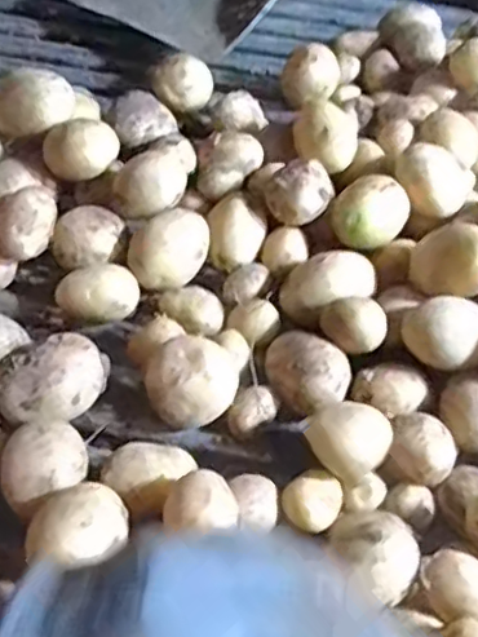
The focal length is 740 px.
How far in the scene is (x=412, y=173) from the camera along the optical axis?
0.50m

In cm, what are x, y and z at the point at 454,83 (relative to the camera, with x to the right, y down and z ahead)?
(16.9, -18.5, 58.8)

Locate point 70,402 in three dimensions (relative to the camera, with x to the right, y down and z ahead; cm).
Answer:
(-9.5, 4.7, 41.5)

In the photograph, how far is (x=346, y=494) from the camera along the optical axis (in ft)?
1.35

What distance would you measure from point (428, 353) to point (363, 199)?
110 mm

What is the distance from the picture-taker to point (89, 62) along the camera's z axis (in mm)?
653

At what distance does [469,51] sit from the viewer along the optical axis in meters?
0.57

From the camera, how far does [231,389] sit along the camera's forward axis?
1.430 feet

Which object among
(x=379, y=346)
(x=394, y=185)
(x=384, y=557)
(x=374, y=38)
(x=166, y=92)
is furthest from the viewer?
(x=374, y=38)

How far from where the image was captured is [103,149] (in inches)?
19.58

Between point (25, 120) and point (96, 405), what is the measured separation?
0.672 feet

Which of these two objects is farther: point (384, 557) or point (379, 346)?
point (379, 346)

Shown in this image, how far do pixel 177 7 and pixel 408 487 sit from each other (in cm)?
49.4

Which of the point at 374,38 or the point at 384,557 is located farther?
the point at 374,38

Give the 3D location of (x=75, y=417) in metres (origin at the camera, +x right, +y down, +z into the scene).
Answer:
(-0.098, 0.060, 0.444)

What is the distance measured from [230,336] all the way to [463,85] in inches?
11.34

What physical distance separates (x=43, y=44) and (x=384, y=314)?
1.376 ft

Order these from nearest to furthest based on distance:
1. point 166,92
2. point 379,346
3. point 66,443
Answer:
point 66,443 < point 379,346 < point 166,92

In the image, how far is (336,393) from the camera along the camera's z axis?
0.43 meters

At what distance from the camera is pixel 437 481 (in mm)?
406

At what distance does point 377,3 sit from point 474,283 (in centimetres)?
40.1

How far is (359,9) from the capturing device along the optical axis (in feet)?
2.35

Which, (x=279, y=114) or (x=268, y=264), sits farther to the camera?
(x=279, y=114)
